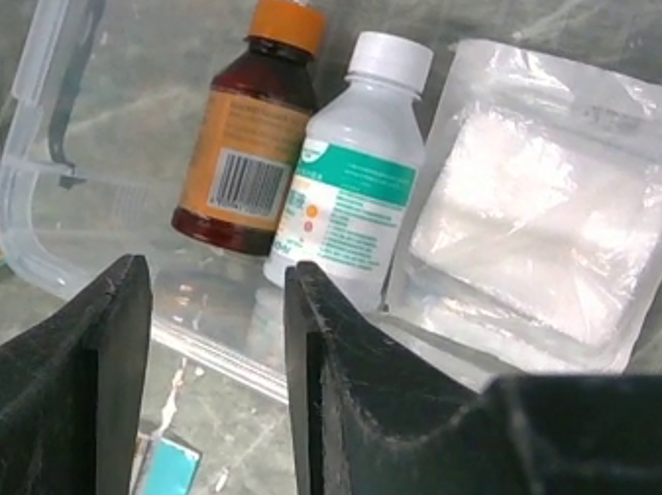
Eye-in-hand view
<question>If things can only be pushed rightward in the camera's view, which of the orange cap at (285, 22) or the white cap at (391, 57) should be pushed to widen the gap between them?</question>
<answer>The white cap</answer>
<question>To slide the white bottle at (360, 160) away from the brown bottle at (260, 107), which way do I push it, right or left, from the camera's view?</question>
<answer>Right</answer>
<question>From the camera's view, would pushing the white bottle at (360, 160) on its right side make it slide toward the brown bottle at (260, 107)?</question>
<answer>Yes</answer>
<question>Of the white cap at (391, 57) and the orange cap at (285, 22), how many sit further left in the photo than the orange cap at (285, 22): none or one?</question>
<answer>None</answer>
